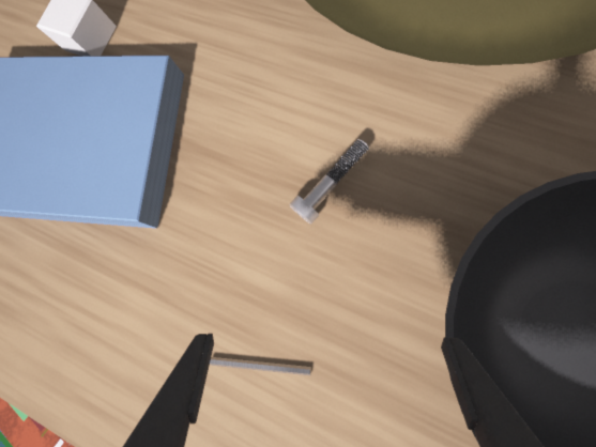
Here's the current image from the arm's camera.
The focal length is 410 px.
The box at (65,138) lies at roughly 8.7 in from the camera.
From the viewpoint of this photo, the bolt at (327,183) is 7.9 in away.
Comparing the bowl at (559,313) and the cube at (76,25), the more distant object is the cube.
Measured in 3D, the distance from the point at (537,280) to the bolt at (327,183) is 4.1 in.
